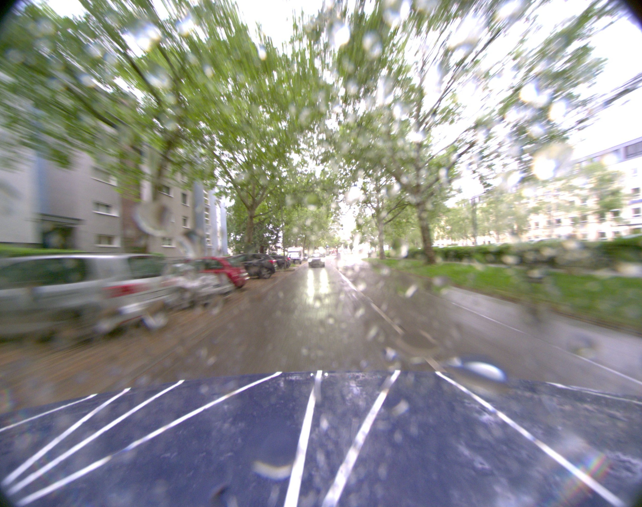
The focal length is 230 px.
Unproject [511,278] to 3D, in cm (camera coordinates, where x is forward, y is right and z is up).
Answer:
(1078, 891, -117)

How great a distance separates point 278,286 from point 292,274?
6.44 metres

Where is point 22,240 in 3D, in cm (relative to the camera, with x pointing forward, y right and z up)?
(1282, -1663, 71)

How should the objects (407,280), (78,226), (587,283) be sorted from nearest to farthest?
(587,283), (407,280), (78,226)

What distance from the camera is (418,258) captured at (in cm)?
3272

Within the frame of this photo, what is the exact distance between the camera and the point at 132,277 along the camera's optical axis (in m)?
5.30

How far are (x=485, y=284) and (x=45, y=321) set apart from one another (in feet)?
42.3

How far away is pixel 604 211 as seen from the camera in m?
24.0

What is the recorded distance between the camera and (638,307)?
5.45 metres

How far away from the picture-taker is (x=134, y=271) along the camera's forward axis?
4.54m

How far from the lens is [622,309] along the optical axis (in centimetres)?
524

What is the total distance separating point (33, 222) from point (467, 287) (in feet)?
76.1

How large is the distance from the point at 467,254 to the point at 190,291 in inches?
908

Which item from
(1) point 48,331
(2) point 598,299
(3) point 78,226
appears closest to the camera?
(1) point 48,331

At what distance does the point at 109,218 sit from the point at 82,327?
2183 centimetres

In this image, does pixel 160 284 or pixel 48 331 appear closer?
pixel 48 331

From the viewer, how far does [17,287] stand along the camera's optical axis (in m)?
4.03

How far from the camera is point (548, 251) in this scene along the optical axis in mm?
14170

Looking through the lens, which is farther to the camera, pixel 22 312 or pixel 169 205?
pixel 169 205

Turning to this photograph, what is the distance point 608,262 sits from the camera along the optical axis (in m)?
11.0

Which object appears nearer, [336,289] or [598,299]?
[598,299]

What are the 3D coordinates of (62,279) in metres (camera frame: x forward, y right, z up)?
(3.96, -4.46, -0.46)

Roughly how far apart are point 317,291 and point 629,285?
10.7 meters
